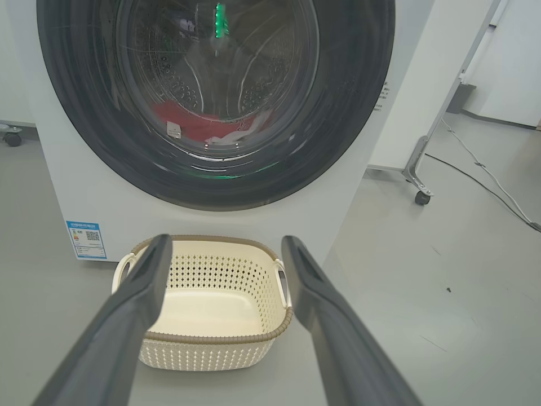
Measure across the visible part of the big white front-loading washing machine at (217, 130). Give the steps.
Physical size: about 50.4 cm
Edges: (38, 130), (380, 130)
Size in pixels = 380 - 38 = 342 px
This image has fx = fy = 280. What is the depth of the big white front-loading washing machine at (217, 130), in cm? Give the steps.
Depth = focal length * physical size / size in pixels = 280 * 50.4 / 342 = 41.3 cm
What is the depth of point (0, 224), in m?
0.62
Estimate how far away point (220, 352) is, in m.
0.38
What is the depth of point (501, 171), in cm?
133.2
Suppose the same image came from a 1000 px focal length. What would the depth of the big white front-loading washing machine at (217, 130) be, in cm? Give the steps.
Depth = focal length * physical size / size in pixels = 1000 * 50.4 / 342 = 147.4 cm
